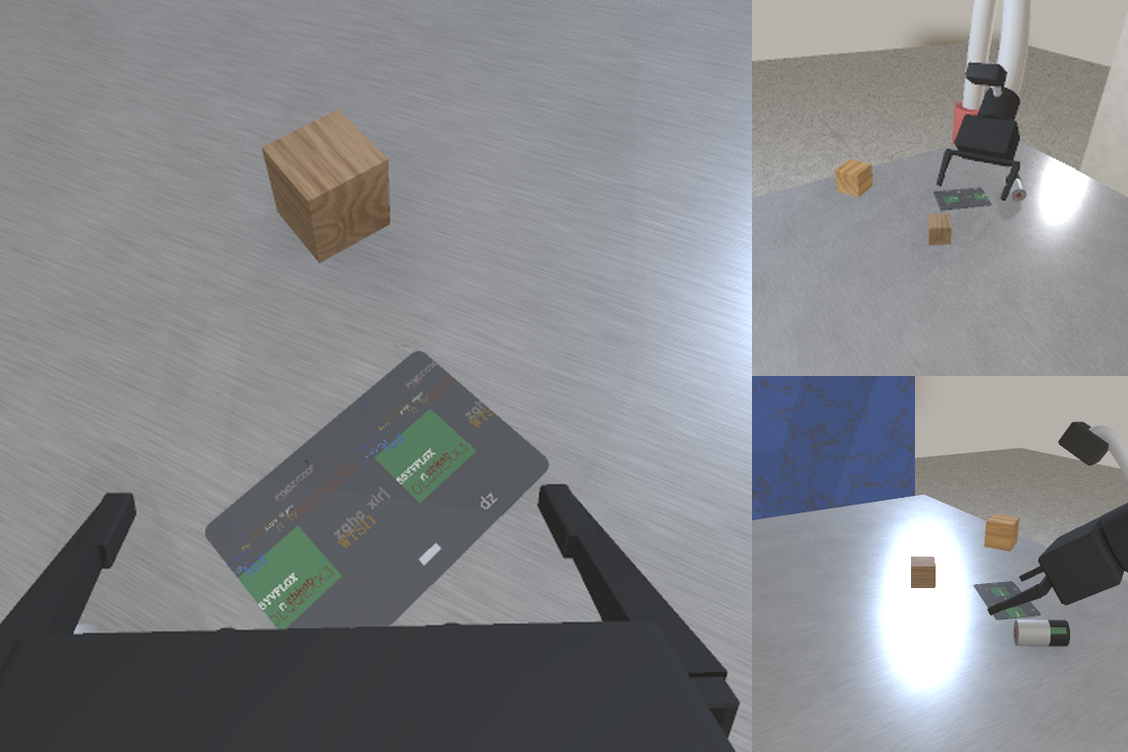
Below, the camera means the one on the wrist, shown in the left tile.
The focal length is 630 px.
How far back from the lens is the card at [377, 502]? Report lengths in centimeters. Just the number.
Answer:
17.9
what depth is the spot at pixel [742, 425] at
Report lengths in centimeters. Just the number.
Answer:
18.7
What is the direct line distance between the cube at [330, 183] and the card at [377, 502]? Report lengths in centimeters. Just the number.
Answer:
9.9
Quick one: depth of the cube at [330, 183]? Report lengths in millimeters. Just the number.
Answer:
198
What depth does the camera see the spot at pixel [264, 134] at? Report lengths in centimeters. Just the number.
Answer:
25.4
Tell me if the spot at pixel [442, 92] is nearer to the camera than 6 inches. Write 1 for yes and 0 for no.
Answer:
0
